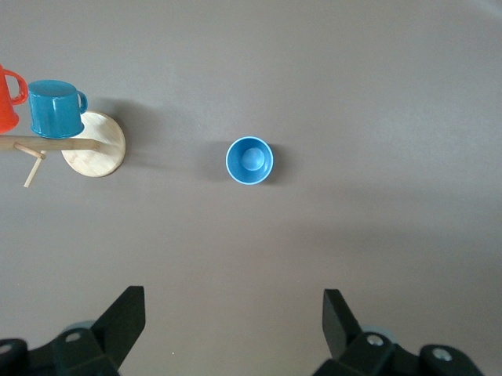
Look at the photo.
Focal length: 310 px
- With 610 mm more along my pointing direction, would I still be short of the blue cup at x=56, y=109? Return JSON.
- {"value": false}
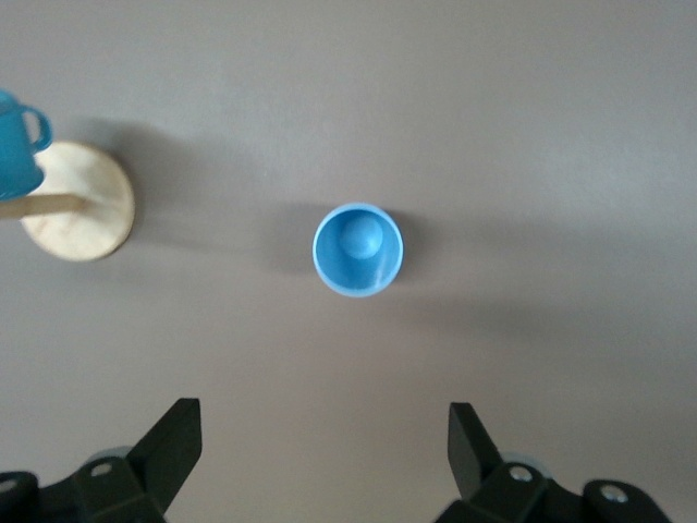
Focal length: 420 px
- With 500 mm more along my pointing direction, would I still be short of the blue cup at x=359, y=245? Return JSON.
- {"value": false}
